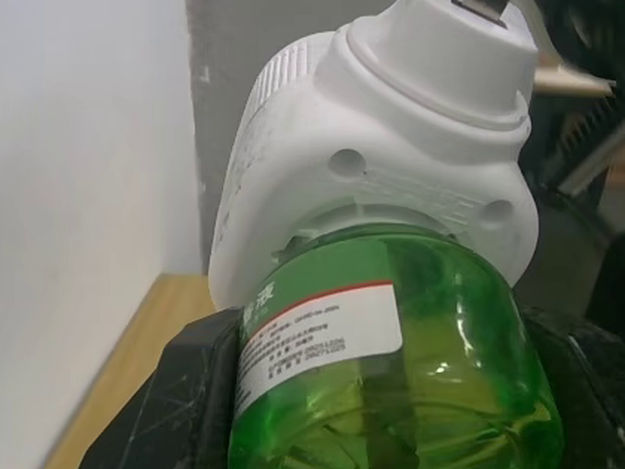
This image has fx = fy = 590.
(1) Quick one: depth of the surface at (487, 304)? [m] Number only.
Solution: 0.073
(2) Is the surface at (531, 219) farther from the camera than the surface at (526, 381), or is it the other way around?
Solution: surface at (531, 219)
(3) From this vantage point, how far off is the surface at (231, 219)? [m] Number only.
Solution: 0.097
